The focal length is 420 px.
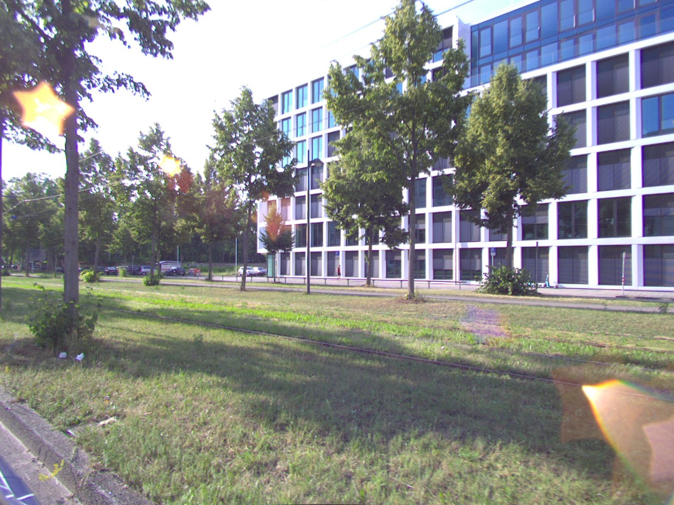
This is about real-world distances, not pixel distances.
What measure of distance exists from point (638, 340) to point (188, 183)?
25553 millimetres

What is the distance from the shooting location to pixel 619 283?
31.2 metres

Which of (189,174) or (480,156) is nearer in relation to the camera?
(480,156)

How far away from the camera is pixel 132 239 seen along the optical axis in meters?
49.6

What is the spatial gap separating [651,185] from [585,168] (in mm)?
4294

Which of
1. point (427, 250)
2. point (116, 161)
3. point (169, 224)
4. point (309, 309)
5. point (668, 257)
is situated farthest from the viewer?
point (169, 224)

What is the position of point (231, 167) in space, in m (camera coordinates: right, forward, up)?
(-5.29, 20.86, 4.14)

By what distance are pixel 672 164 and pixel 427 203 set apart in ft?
59.7

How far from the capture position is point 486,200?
2153 centimetres

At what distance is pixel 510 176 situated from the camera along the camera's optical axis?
917 inches

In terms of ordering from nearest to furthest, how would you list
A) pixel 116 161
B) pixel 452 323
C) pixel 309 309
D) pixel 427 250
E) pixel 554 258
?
pixel 452 323, pixel 309 309, pixel 116 161, pixel 554 258, pixel 427 250

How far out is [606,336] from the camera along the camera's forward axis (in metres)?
8.27

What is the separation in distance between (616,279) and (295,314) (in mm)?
28821

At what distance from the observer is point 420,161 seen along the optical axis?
15.1m

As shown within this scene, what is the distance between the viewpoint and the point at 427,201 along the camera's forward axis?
1600 inches

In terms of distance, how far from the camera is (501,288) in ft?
76.2

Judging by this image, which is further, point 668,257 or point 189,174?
point 668,257

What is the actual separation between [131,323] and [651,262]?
1315 inches

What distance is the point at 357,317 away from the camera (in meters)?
11.3

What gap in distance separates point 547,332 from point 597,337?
2.76 feet

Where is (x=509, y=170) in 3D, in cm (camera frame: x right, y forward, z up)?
(903, 2237, 418)

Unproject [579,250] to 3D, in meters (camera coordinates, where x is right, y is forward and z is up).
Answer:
(18.51, 32.78, 0.13)

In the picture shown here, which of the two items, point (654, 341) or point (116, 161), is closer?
point (654, 341)
